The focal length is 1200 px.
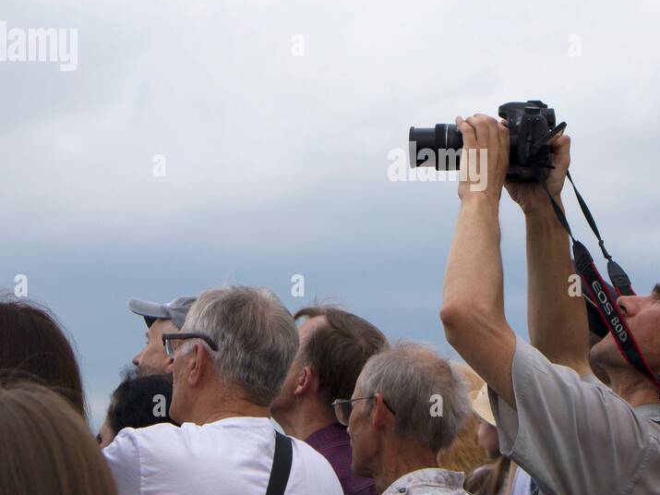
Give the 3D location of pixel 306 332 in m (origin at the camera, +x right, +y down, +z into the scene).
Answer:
(-0.09, 0.32, 4.60)

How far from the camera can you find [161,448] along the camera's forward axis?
10.00 feet

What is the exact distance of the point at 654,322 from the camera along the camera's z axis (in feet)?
10.1

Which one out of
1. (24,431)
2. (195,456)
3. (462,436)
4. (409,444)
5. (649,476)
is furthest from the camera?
(462,436)

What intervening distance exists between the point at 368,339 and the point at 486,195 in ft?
6.34

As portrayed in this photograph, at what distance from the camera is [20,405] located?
2001mm

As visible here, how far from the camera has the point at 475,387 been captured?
5053mm

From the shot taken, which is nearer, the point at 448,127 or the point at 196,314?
the point at 448,127

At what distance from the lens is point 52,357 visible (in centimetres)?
317

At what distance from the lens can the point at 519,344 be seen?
2544mm

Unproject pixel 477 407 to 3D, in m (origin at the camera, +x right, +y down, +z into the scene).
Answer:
(0.56, 0.60, 4.52)

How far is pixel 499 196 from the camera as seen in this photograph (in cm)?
275

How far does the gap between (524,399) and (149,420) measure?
2.16 metres

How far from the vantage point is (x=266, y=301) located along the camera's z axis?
11.8 feet

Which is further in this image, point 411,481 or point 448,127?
point 411,481

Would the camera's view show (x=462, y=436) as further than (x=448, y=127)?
Yes

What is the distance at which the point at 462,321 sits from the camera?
249 cm

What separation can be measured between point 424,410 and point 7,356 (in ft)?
4.53

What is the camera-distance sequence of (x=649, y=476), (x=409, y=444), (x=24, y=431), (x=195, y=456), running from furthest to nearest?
(x=409, y=444) → (x=195, y=456) → (x=649, y=476) → (x=24, y=431)

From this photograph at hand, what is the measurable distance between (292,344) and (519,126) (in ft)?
3.41

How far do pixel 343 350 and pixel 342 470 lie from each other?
0.45m

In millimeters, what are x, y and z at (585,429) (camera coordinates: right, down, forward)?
(546, 391, 2547)

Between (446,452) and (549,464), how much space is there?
2278 millimetres
